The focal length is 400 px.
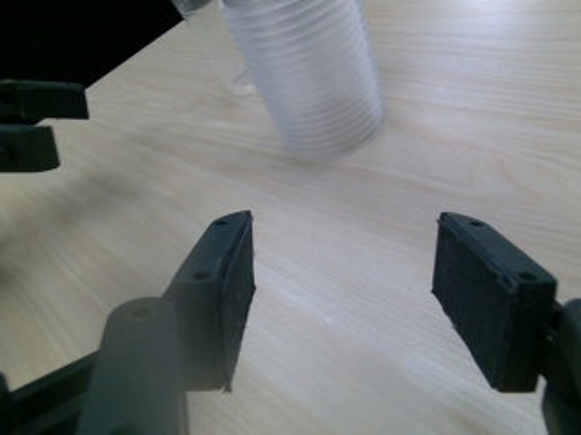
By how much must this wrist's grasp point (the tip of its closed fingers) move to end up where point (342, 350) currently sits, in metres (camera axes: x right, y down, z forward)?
(0.006, 0.047, 0.044)

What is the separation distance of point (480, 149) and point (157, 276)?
18.7cm

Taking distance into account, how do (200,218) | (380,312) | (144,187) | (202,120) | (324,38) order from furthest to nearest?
(202,120), (144,187), (200,218), (324,38), (380,312)

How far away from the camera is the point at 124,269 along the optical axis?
0.238 m

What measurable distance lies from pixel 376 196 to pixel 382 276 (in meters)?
0.049

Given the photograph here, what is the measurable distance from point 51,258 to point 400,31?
1.017 ft

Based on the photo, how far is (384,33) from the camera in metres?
0.322

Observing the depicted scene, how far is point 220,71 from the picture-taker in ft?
1.096

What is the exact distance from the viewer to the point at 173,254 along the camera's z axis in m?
0.231

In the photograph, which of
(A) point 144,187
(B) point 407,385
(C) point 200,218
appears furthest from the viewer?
(A) point 144,187

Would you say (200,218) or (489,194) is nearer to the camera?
(489,194)

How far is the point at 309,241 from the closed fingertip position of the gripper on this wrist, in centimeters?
8.8

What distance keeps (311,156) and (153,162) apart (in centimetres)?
14.1

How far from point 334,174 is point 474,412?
0.139 m

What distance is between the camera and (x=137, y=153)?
33.5cm

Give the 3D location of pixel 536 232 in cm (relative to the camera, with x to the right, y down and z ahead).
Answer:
(10.2, 0.6, 15.8)

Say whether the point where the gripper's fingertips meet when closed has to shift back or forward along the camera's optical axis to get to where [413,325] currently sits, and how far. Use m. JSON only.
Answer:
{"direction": "forward", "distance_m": 0.040}

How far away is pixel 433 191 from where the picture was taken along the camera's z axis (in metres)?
0.192

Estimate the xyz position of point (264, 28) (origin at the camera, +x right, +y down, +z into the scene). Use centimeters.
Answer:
(-1.2, -9.0, 18.7)

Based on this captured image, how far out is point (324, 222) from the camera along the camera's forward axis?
20.5 centimetres

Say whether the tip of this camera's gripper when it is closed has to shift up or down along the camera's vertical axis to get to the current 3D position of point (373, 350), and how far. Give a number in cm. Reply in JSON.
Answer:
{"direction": "down", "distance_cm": 4.5}

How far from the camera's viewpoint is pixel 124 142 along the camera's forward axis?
35.8 cm

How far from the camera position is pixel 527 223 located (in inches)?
6.36

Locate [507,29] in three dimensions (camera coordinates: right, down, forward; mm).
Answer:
(149, -129, 262)

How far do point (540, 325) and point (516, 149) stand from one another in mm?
149

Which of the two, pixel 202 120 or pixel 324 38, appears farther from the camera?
pixel 202 120

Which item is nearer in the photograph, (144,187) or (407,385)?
(407,385)
